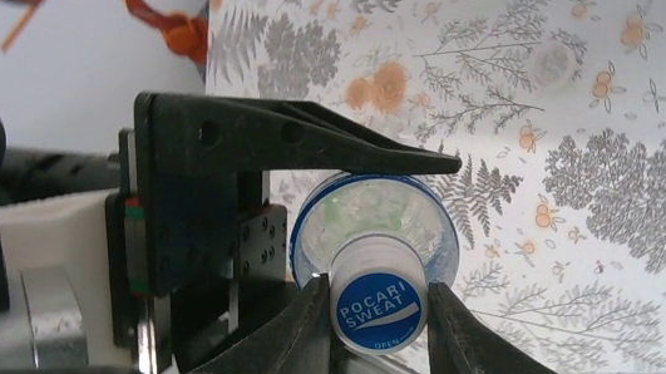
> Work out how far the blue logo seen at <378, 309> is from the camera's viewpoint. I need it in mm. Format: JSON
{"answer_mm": 135}
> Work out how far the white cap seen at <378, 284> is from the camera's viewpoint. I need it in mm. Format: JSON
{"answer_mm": 133}
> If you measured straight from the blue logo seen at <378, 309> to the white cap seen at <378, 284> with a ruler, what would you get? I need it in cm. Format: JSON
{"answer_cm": 0.7}
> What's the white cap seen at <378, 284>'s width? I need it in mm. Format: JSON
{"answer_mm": 26}
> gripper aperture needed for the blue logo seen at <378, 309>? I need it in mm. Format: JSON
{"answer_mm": 19}
